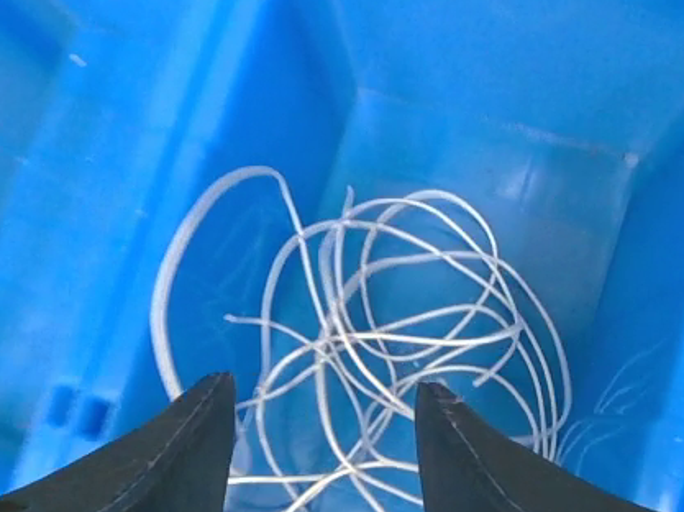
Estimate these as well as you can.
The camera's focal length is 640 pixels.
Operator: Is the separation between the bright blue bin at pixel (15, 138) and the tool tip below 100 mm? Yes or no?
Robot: no
